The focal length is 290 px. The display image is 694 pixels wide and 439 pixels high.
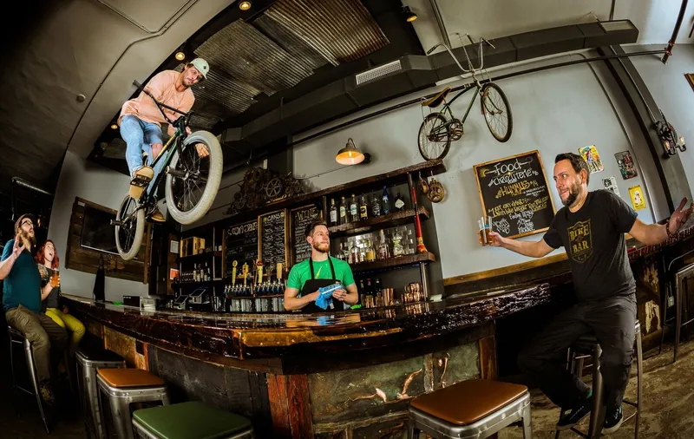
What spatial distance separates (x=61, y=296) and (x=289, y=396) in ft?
3.80

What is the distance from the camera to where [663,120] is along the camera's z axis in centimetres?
172

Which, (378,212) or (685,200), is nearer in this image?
(685,200)

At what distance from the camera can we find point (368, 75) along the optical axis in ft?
9.29

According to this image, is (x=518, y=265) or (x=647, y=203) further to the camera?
(x=518, y=265)

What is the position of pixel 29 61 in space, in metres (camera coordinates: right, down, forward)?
(-1.14, -0.57, 1.04)

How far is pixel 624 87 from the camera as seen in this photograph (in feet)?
6.42

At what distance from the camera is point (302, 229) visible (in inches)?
153

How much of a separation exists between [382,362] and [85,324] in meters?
1.67

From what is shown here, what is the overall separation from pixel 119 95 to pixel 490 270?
9.56 feet

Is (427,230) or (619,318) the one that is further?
(427,230)

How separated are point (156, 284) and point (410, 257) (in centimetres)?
229

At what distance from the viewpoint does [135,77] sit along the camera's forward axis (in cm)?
170

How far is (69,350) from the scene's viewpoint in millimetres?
1376

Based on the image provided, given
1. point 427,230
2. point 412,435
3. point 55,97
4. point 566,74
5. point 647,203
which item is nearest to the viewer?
point 412,435

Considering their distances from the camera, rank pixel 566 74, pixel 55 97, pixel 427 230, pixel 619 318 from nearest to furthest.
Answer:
pixel 55 97
pixel 619 318
pixel 566 74
pixel 427 230

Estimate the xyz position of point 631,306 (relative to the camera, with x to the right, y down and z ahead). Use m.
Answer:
(1.48, 0.45, 1.50)

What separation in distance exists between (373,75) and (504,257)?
2064 millimetres

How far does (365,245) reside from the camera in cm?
345

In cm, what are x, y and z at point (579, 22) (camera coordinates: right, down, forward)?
(165, -140, 206)

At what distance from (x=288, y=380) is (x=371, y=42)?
8.87 feet

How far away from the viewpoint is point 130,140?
1807 millimetres

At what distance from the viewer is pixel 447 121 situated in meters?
2.89
